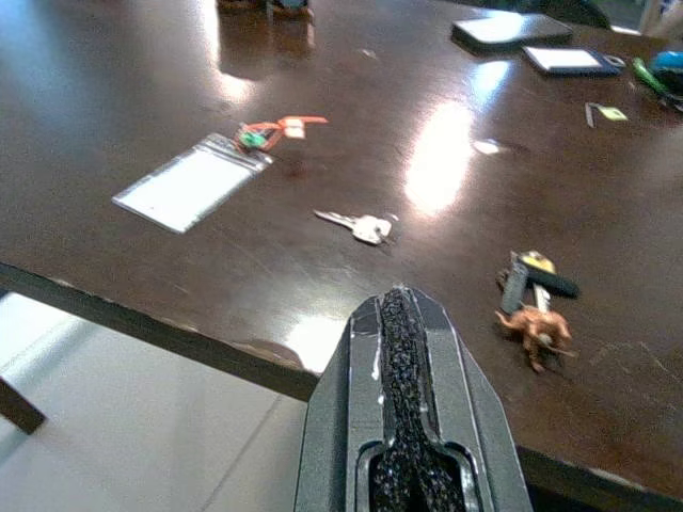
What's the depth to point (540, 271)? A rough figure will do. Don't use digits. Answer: two hundred eighty-one millimetres
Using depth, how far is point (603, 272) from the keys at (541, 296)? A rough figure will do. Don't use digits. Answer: fifty-six millimetres
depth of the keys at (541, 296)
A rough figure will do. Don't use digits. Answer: two hundred seventy-one millimetres
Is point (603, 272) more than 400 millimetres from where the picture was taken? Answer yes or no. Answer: no
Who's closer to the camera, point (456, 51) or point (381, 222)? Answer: point (381, 222)
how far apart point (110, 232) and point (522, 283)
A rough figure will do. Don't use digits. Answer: two hundred seventy-one millimetres
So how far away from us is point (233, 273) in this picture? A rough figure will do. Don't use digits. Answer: two hundred sixty-eight millimetres
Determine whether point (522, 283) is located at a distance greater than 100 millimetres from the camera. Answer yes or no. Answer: yes
